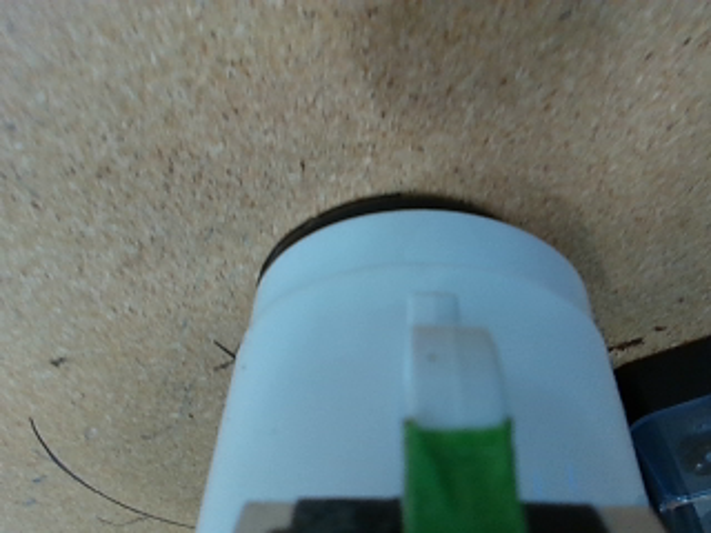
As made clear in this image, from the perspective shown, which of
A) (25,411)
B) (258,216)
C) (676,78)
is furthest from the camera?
(25,411)

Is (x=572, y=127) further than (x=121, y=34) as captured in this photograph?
Yes

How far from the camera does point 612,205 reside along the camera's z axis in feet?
0.883

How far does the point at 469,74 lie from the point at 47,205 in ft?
0.505

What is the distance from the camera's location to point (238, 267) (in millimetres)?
274

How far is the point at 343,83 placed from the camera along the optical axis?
219mm

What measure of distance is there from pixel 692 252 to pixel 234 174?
195mm

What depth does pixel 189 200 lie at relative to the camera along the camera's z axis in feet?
0.812

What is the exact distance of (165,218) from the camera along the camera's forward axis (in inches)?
9.95

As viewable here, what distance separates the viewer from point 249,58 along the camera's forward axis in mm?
210

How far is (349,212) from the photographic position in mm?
254

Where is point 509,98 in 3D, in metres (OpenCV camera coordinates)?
(0.048, -0.056, 0.228)

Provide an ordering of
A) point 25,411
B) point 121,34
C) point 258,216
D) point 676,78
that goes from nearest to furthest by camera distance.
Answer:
point 121,34 < point 676,78 < point 258,216 < point 25,411

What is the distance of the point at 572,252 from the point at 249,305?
0.454ft

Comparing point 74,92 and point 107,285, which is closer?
point 74,92

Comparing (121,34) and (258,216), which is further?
(258,216)

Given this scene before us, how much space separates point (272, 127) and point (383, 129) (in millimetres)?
38

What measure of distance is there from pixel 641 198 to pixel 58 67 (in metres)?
0.212

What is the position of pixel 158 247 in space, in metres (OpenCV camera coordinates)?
(-0.080, -0.007, 0.263)

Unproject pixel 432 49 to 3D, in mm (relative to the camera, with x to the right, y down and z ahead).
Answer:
(20, -67, 213)

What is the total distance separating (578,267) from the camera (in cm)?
29.4

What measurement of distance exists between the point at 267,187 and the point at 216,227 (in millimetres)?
28

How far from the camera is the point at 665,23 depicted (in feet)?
0.703
